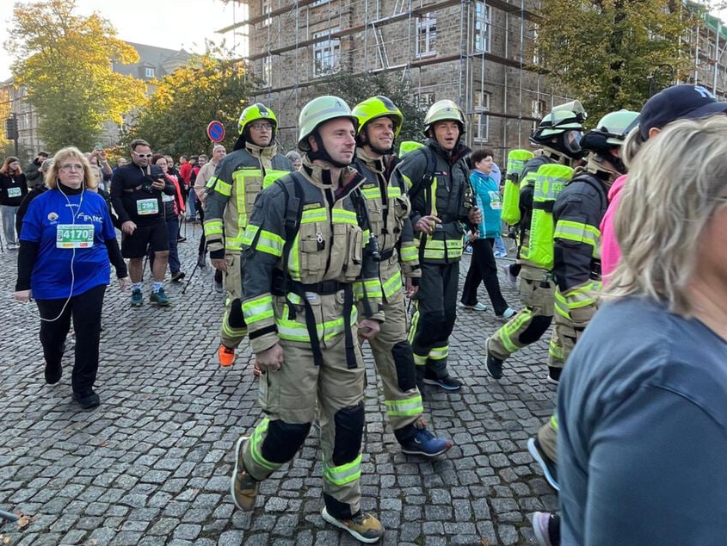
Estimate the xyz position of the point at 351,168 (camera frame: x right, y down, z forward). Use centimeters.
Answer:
(-7, -61, 334)

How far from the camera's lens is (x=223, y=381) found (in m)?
5.25

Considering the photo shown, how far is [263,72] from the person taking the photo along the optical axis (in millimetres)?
31935

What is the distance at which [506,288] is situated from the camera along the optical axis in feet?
29.8

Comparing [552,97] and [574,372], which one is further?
[552,97]

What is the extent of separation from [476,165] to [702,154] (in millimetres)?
8049

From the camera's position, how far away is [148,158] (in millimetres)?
8331

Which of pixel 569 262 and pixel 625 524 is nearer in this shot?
pixel 625 524

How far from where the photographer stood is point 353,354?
2.99 metres

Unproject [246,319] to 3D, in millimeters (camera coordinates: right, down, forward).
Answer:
(-576, 227, 2839)

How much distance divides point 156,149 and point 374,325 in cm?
2426

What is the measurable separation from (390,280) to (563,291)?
46.4 inches

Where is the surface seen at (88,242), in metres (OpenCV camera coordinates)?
(-2.31, -0.26, 4.85)

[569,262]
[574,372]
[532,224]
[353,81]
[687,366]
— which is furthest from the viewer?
[353,81]

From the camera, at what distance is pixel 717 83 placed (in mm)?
39249

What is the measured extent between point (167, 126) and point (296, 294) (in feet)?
77.8

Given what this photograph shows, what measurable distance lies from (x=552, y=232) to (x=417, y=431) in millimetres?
1761

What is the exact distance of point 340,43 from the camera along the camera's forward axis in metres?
27.4

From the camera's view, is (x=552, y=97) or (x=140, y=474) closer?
(x=140, y=474)

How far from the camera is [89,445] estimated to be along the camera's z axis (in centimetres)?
407

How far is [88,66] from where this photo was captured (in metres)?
37.5

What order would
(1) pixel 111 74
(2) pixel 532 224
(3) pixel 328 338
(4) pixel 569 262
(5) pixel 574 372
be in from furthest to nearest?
(1) pixel 111 74, (2) pixel 532 224, (4) pixel 569 262, (3) pixel 328 338, (5) pixel 574 372

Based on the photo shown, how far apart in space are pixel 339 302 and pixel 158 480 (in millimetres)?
1688
